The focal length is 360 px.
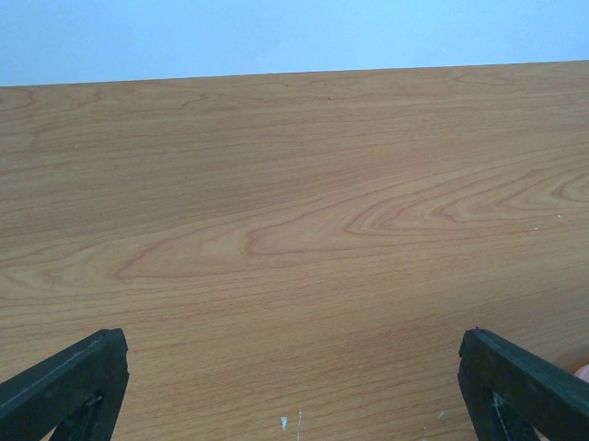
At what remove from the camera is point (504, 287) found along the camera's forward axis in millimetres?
330

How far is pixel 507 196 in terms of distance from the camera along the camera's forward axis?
0.375 meters

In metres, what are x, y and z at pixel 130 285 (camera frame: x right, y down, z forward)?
(-0.128, 0.050, 0.286)

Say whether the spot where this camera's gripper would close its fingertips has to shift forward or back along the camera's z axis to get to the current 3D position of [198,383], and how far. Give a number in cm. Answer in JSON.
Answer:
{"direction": "forward", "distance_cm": 16.8}

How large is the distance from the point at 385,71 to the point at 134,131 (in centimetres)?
29.3

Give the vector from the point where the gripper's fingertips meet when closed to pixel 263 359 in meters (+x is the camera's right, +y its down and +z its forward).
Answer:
(-0.022, 0.071, 0.180)

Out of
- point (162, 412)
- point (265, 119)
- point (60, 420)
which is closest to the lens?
point (60, 420)

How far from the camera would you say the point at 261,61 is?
39.2cm

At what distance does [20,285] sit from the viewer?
274mm

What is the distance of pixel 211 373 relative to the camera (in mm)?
267

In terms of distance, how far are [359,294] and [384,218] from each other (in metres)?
0.081

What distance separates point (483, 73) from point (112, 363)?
519 millimetres

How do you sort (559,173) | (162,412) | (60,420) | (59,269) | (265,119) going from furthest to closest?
(559,173) > (265,119) > (59,269) > (162,412) > (60,420)

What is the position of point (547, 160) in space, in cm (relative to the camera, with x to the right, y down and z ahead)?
(29.1, -7.1, 40.5)

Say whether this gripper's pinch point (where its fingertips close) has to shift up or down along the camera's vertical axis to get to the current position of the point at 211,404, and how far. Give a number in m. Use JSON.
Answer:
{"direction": "down", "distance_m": 0.097}

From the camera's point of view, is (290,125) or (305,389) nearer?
(305,389)

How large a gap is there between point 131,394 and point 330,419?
14.6cm

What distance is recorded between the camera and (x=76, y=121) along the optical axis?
34.2cm

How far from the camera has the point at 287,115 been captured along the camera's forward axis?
1.248 ft

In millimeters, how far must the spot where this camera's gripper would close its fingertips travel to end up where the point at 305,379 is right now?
198

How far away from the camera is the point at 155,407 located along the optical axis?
0.830ft

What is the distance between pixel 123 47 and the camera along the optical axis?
346mm

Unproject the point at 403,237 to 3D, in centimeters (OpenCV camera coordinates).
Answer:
(10.6, 1.4, 33.8)

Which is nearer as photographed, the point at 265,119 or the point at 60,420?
the point at 60,420

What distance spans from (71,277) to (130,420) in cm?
11.7

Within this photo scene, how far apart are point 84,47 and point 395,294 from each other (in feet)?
1.208

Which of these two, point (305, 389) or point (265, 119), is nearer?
point (305, 389)
